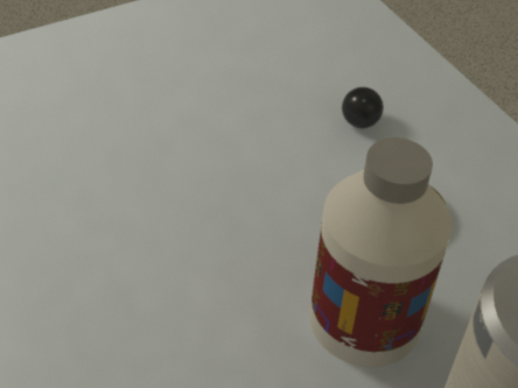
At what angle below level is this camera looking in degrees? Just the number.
47

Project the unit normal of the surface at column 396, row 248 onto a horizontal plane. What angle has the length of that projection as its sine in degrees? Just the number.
54

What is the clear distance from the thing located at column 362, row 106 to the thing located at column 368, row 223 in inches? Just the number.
4.6

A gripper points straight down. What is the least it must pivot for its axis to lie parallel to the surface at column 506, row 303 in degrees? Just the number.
90

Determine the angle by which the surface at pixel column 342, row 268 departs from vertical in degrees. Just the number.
0

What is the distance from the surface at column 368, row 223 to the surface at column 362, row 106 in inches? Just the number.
7.4

